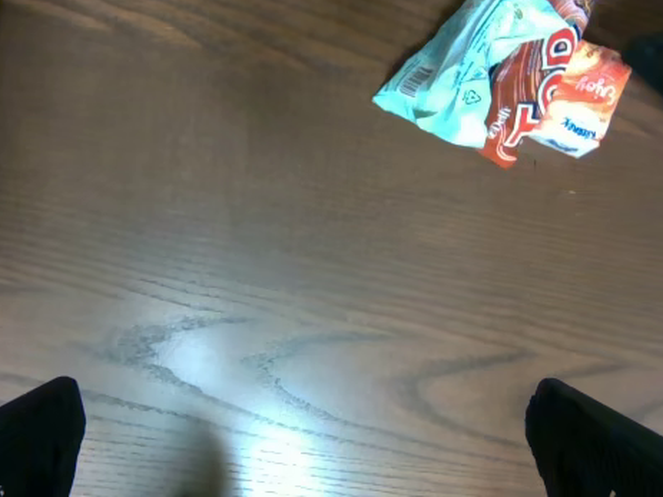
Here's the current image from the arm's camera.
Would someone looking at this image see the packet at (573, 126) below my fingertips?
no
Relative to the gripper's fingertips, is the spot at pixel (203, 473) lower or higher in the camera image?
lower
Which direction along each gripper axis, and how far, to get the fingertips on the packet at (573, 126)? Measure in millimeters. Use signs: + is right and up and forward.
(+183, +3, +246)
